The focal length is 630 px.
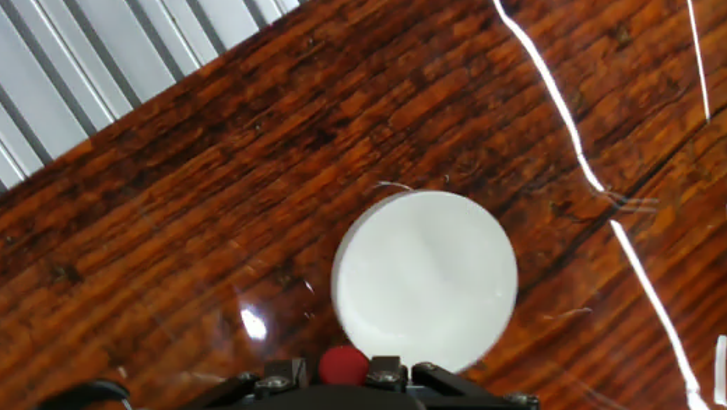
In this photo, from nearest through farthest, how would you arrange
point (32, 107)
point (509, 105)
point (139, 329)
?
point (32, 107), point (139, 329), point (509, 105)

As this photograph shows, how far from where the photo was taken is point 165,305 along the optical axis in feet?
1.70

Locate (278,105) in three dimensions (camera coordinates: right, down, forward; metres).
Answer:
(-0.071, -0.083, 0.527)

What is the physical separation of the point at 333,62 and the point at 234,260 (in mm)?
188

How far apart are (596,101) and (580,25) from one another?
0.238 feet

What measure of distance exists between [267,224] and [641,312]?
40.1 cm

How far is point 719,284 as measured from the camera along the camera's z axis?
2.272 feet

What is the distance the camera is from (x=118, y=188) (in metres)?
0.50

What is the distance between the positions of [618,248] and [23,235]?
1.791ft

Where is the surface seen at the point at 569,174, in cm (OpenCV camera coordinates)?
(19.9, -3.0, 62.0)

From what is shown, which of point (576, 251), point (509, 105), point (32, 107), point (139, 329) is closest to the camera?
point (32, 107)

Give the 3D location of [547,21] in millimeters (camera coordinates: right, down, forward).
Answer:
(168, -168, 590)

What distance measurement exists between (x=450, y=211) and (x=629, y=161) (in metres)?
0.22

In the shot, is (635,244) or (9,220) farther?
(635,244)

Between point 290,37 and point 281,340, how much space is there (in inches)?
10.26

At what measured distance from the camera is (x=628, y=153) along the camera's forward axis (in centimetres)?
63.6

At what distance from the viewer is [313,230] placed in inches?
21.64

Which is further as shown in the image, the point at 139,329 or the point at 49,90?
the point at 139,329

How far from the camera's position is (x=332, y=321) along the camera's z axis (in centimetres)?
56.6

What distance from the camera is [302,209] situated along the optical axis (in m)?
0.54

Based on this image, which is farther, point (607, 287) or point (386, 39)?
point (607, 287)

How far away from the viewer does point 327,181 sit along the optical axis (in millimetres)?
548

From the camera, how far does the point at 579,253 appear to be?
635 mm
